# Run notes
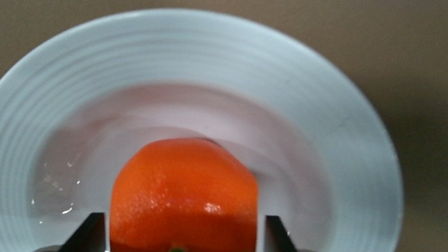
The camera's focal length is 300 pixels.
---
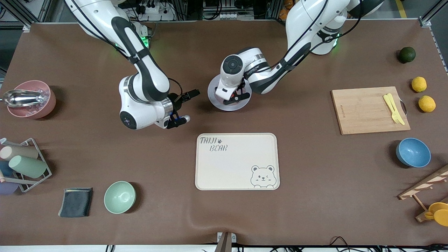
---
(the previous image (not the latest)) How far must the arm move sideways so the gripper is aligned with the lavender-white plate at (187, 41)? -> 0.003 m right
